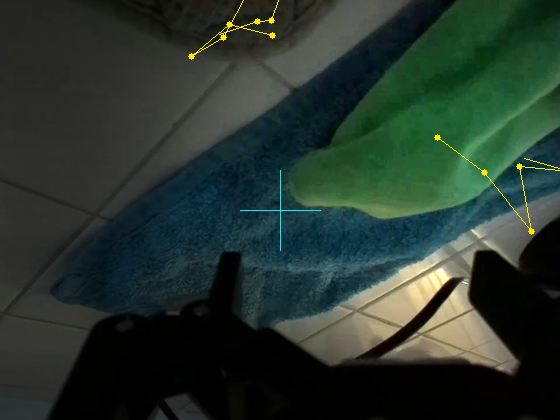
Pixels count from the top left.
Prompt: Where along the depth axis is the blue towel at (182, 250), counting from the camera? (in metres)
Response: 0.215 metres.

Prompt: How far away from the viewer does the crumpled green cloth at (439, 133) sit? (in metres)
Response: 0.147 metres.

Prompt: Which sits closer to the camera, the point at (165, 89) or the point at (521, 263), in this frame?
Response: The point at (165, 89).

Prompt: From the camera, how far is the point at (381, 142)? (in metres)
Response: 0.155 metres.

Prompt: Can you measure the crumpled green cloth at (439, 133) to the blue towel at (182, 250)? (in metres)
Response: 0.132 metres.

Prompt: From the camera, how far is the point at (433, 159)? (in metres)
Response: 0.147 metres.

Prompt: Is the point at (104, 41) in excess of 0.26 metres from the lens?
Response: No.

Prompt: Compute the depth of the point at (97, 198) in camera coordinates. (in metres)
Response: 0.201 metres.

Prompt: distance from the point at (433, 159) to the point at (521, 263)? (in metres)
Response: 0.237 metres.

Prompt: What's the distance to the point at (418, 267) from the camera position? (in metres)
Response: 0.313 metres.

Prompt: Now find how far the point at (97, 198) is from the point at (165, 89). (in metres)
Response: 0.069 metres.

